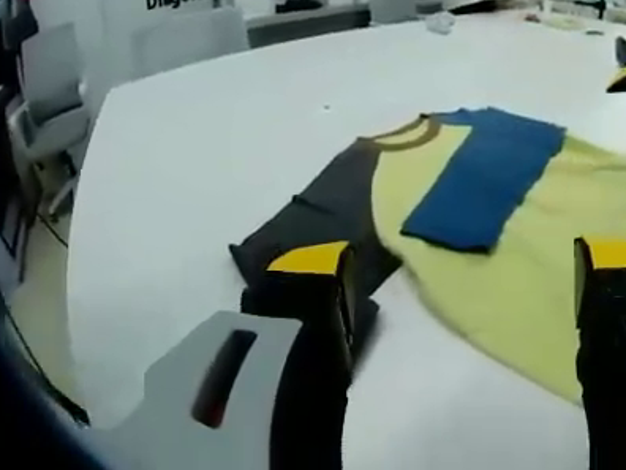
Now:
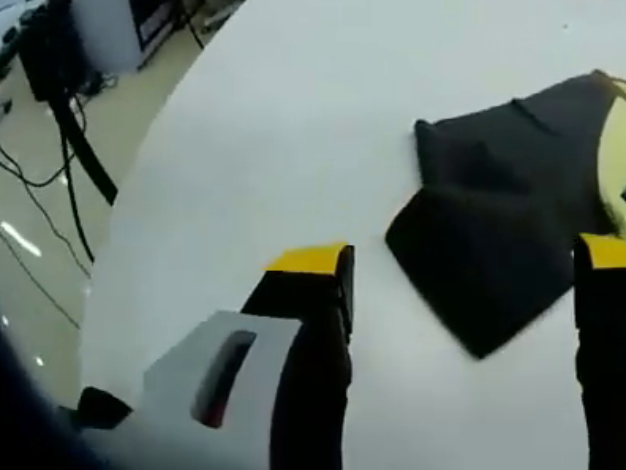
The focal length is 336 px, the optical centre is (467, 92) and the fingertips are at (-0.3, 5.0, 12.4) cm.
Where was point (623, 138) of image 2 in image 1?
[393, 185]
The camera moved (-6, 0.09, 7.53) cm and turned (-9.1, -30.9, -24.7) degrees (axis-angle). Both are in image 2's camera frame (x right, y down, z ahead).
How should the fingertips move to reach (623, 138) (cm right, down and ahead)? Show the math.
Same point in image 1: (393, 185)
Lens distortion: too large to triangulate
Depth by eye ≈ 29.0 cm
Right of the camera ≈ 14.8 cm
Down from the camera ≈ 4.3 cm
Offset = (right, down, depth) - fingertips = (14.8, 4.3, 29.0) - (-0.3, 5.0, 12.4) = (15.1, -0.7, 16.6) cm
If I closed now, would that point be between the fingertips? no
